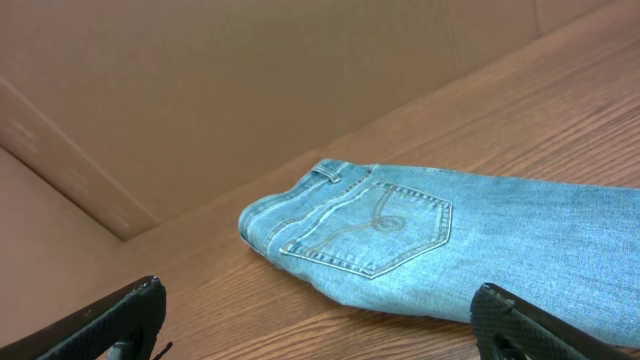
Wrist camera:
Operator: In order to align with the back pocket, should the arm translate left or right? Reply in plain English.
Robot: The back pocket is positioned to the gripper's right.
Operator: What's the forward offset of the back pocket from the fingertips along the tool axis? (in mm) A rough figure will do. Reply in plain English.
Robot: Looking down the gripper's axis, the fingertips are behind the back pocket by 183 millimeters.
